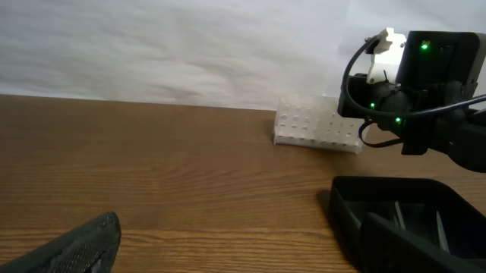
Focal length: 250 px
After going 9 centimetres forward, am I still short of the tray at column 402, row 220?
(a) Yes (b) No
a
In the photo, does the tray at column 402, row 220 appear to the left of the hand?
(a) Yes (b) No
b
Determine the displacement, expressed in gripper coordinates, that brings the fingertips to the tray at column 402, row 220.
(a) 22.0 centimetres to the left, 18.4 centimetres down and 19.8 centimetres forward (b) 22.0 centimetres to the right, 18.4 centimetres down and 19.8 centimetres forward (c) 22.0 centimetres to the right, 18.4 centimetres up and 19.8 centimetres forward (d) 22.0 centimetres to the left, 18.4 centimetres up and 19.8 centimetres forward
b
